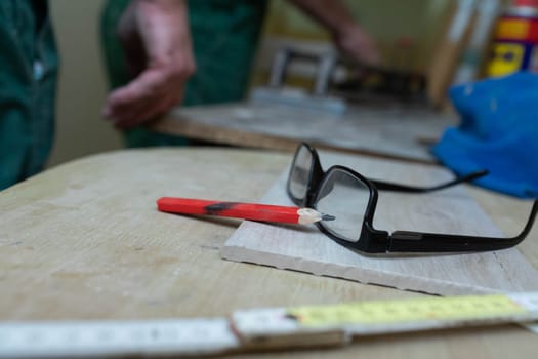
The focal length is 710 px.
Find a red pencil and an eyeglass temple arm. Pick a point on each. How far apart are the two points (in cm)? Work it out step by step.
Red pencil: pixel (241, 209), depth ≈ 34.1 cm
Eyeglass temple arm: pixel (427, 189), depth ≈ 43.2 cm
Offset in the image plane ≈ 11.0 cm
Depth offset = 43.2 − 34.1 = 9.1 cm
Distance = √(offset in the image plane² + depth offset²) = √(11.0² + 9.1²) = 14.3 cm
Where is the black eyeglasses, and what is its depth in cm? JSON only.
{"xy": [363, 205], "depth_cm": 33.4}
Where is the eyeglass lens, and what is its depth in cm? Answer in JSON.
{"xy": [343, 203], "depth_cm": 34.6}
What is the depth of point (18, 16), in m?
0.490
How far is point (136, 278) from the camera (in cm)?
29.0
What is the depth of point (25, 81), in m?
0.511
